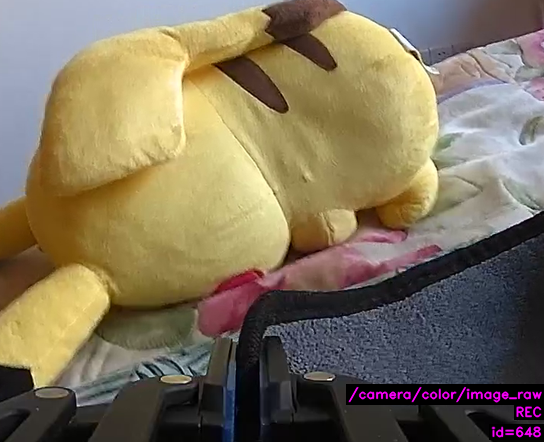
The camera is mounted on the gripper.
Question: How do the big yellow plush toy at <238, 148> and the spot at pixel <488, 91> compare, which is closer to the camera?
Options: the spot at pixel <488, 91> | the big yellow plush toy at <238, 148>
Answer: the big yellow plush toy at <238, 148>

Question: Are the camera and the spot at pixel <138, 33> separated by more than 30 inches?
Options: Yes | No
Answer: No

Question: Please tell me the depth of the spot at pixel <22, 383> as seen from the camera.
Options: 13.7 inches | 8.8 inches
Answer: 13.7 inches

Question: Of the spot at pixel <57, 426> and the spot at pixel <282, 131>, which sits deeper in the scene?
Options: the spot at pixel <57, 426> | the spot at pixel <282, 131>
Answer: the spot at pixel <282, 131>

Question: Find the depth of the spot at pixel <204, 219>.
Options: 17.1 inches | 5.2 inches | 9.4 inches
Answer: 17.1 inches

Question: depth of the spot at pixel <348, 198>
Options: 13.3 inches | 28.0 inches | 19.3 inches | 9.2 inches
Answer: 19.3 inches

